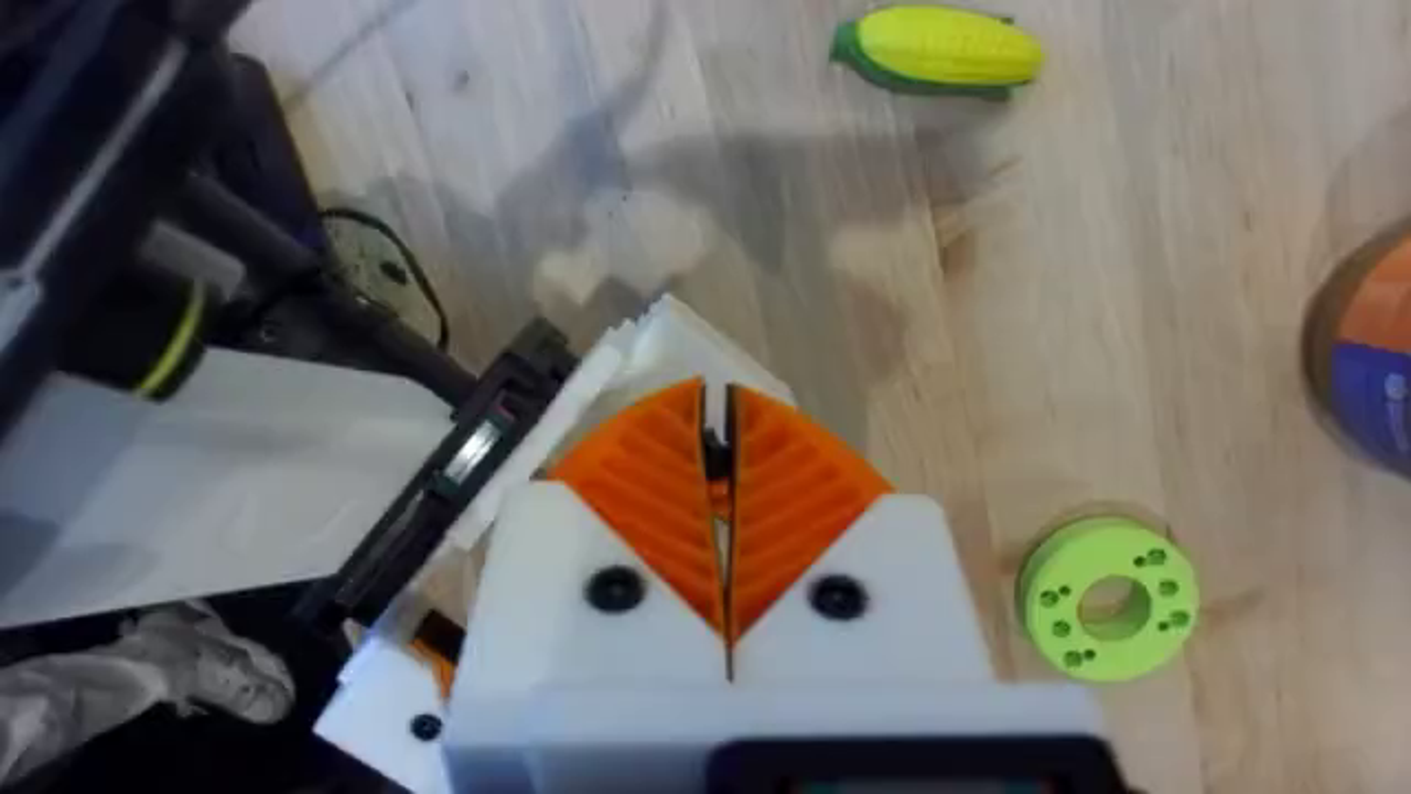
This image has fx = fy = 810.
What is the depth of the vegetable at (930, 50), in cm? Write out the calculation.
Real size ≈ 9.1 cm
Opposite edges: (832, 44), (1043, 57)
Size in the image = √((1043 − 832)² + (57 − 44)²) = 211 px
Depth = focal length × real size ÷ size in the image = 810 × 9.1 ÷ 211 = 34.9 cm
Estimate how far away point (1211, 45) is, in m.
0.367
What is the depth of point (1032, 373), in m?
0.406
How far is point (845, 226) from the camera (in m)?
0.389
